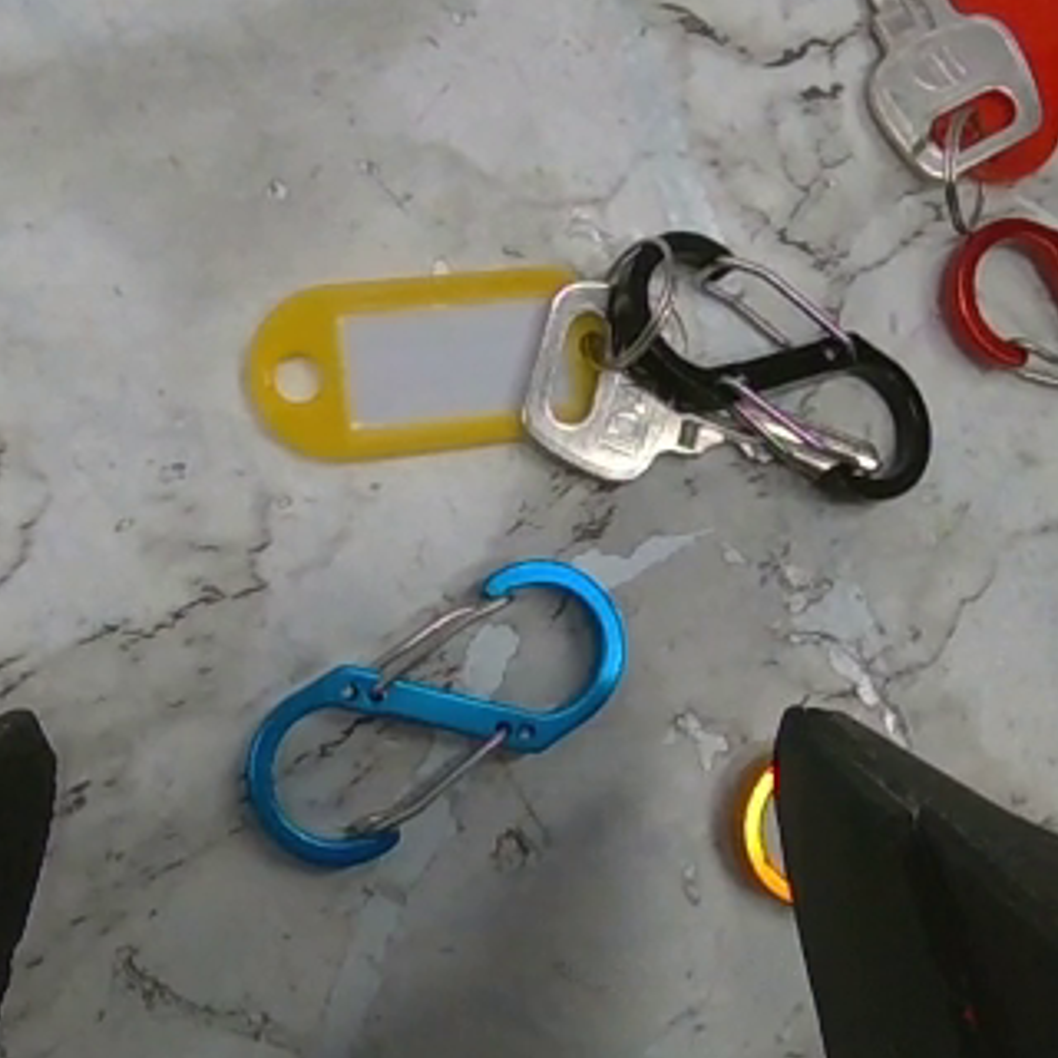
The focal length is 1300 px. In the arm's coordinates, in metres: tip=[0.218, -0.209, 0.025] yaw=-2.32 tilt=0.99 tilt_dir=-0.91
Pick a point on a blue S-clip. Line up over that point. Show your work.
Blue S-clip: at (434, 712)
Spot straight below the gripper: (387, 738)
Error right in the picture ≈ 0.005 m
Error up in the picture ≈ 0.003 m
Picture right, in the arm's axes = (cos(yaw), sin(yaw)) = (cos(-2.32), sin(-2.32)) = (-0.681, -0.732)
Picture up, in the arm's axes = (-sin(yaw), cos(yaw)) = (0.732, -0.681)
Move = error right × picture right + error up × picture up = 0.005 × (-0.681, -0.732) + 0.003 × (0.732, -0.681) = (-0.001, -0.006) m
Goal = tip + move = (0.218, -0.209) + (-0.001, -0.006) = (0.217, -0.215) m
Length of the move = √((-0.001)² + (-0.006)²) = 0.006 m
Already lined up (within 0.02 m)? 0.006 < 0.02, so yes
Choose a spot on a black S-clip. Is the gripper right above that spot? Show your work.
Black S-clip: at (768, 365)
Spot straight below the gripper: (387, 738)
Error right in the picture ≈ 0.049 m
Error up in the picture ≈ 0.048 m
Picture right, in the arm's axes = (cos(yaw), sin(yaw)) = (cos(-2.32), sin(-2.32)) = (-0.681, -0.732)
Picture up, in the arm's axes = (-sin(yaw), cos(yaw)) = (0.732, -0.681)
Move = error right × picture right + error up × picture up = 0.049 × (-0.681, -0.732) + 0.048 × (0.732, -0.681) = (0.002, -0.069) m
Goal = tip + move = (0.218, -0.209) + (0.002, -0.069) = (0.220, -0.278) m
Length of the move = √(0.002² + (-0.069)²) = 0.069 m
Lined up (within 0.02 m)? 0.069 ≥ 0.02, so no
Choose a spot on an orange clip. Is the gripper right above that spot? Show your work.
Orange clip: at (755, 838)
Spot straight below the gripper: (387, 738)
Error right in the picture ≈ 0.049 m
Error up in the picture ≈ -0.013 m
Picture right, in the arm's axes = (cos(yaw), sin(yaw)) = (cos(-2.32), sin(-2.32)) = (-0.681, -0.732)
Picture up, in the arm's axes = (-sin(yaw), cos(yaw)) = (0.732, -0.681)
Move = error right × picture right + error up × picture up = 0.049 × (-0.681, -0.732) + (-0.013) × (0.732, -0.681) = (-0.043, -0.027) m
Goal = tip + move = (0.218, -0.209) + (-0.043, -0.027) = (0.175, -0.236) m
Length of the move = √((-0.043)² + (-0.027)²) = 0.051 m
Lined up (within 0.02 m)? 0.051 ≥ 0.02, so no
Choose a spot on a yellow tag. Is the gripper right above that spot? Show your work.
Yellow tag: at (368, 371)
Spot straight below the gripper: (387, 738)
Error right in the picture ≈ -0.003 m
Error up in the picture ≈ 0.046 m
Picture right, in the arm's axes = (cos(yaw), sin(yaw)) = (cos(-2.32), sin(-2.32)) = (-0.681, -0.732)
Picture up, in the arm's axes = (-sin(yaw), cos(yaw)) = (0.732, -0.681)
Move = error right × picture right + error up × picture up = -0.003 × (-0.681, -0.732) + 0.046 × (0.732, -0.681) = (0.036, -0.029) m
Goal = tip + move = (0.218, -0.209) + (0.036, -0.029) = (0.254, -0.238) m
Length of the move = √(0.036² + (-0.029)²) = 0.046 m
Lined up (within 0.02 m)? 0.046 ≥ 0.02, so no
